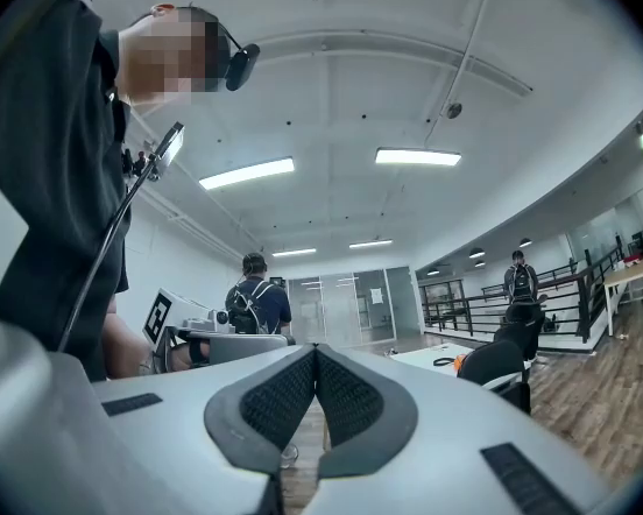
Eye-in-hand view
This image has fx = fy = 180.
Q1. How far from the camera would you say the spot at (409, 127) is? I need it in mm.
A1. 2194 millimeters

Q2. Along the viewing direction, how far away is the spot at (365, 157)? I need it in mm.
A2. 2841 millimeters

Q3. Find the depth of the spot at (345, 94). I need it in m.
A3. 1.741 meters

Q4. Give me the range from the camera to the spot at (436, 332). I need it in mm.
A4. 4617 millimeters

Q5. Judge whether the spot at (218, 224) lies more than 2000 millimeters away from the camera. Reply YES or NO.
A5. YES

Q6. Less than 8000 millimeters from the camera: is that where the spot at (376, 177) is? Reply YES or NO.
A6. YES

